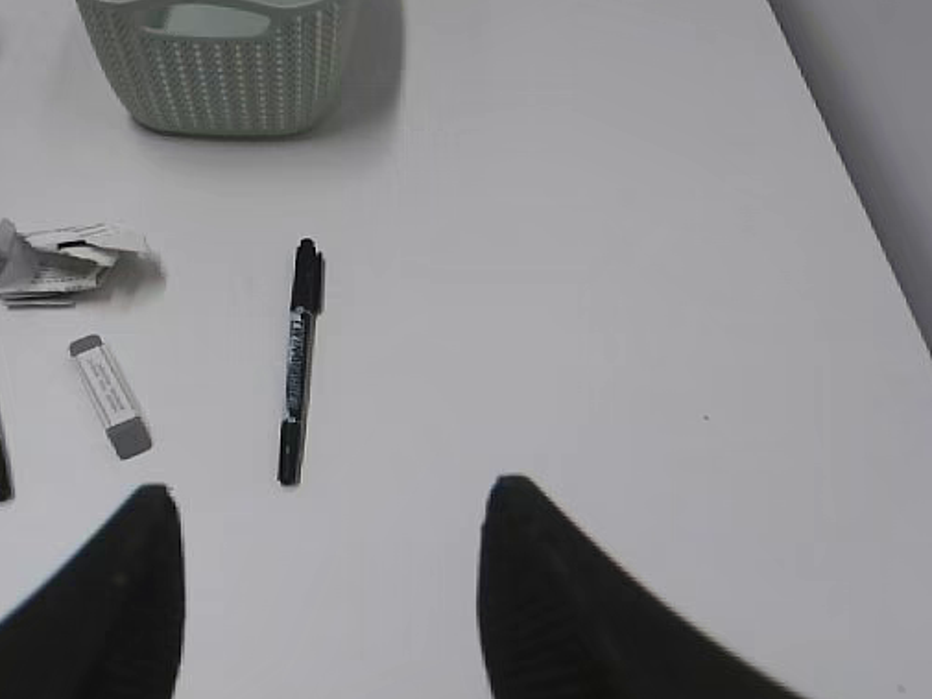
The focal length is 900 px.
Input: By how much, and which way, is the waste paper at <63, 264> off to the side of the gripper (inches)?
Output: 5.0 in to the left
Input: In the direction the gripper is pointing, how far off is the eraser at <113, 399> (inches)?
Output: 10.0 in
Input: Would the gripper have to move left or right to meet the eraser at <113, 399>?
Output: Left
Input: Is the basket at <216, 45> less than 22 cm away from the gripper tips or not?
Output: No
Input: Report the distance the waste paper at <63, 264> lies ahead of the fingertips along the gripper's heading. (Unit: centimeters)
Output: 32.7 cm
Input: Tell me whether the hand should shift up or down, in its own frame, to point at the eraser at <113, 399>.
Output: Down
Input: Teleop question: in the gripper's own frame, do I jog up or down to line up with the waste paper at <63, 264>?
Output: Down
